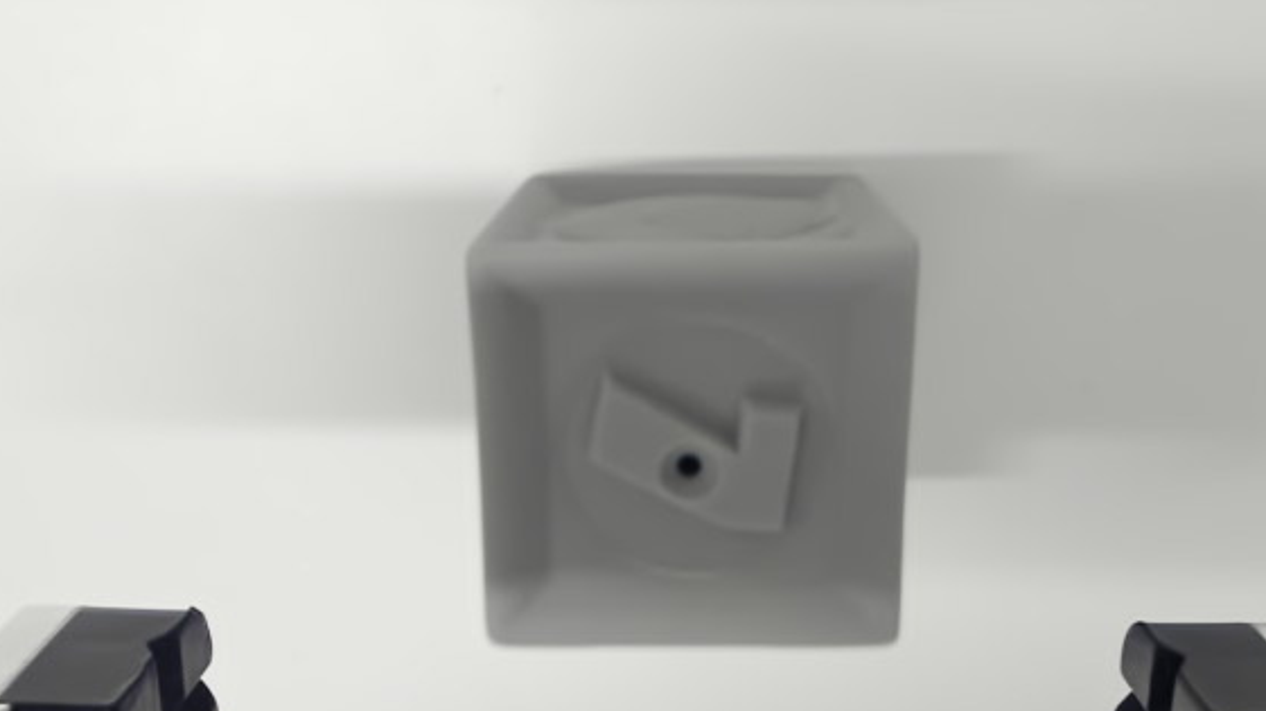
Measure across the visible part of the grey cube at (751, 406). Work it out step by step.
Actual span ≈ 5.4 cm
Edge pixels: (480, 405), (909, 408)
Span in pixels = sqrt((909 - 480)^2 + (408 - 405)^2) = 429 px
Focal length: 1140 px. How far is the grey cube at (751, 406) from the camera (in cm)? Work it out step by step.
Distance from the camera = focal length * actual span / span in pixels = 1140 * 5.4 / 429 = 14.3 cm
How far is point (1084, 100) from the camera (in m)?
0.182
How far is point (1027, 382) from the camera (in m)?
0.195
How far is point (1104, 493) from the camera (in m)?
0.201
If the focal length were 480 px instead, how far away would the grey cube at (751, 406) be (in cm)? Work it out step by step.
Distance from the camera = focal length * actual span / span in pixels = 480 * 5.4 / 429 = 6.0 cm
